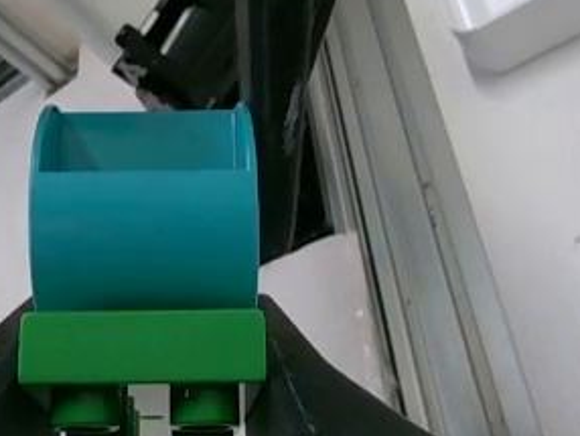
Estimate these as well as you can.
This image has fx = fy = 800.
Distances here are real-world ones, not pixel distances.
Please determine how far apart point (351, 228) and point (94, 434) are. Reply in plain English.
Answer:
The estimated distance from point (94, 434) to point (351, 228) is 0.387 meters.
what is distance of point (437, 78) to the camera
Reply in plain English.
Answer:
The depth of point (437, 78) is 0.524 meters.
Along the viewing direction, how far away is point (351, 228)? Reply in plain English.
Answer:
The depth of point (351, 228) is 0.494 meters.
Checking: how far is point (215, 15) from my camera right now? Reply in plain English.
Answer:
Measured from the camera, point (215, 15) is 0.468 meters away.
Under 0.2 meters from the camera, point (94, 434)?
Answer:
yep
From the camera, how far is point (510, 17)? Reply in plain English.
Answer:
The range from the camera to point (510, 17) is 0.461 meters.
Checking: how far is point (181, 280) from my camera right now? Reply in plain English.
Answer:
Along the camera's viewing axis, point (181, 280) is 0.108 meters out.
